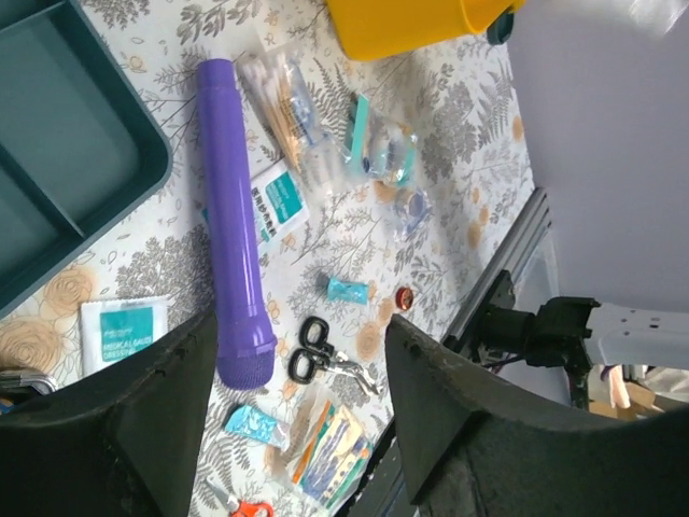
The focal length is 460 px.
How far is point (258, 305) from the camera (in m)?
0.337
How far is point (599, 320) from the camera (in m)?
0.553
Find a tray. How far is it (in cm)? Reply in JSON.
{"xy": [9, 145], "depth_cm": 25.2}
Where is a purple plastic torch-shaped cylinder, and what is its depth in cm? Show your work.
Position in the image: (247, 341)
Opposite edges: (224, 59), (249, 389)
Apparent size = √((249 - 224)² + (389 - 59)²) = 331 px
Physical size ≈ 23.2 cm
Depth = focal length × physical size / apparent size = 460 × 23.2 / 331 = 32.2 cm
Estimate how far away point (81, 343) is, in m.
0.288
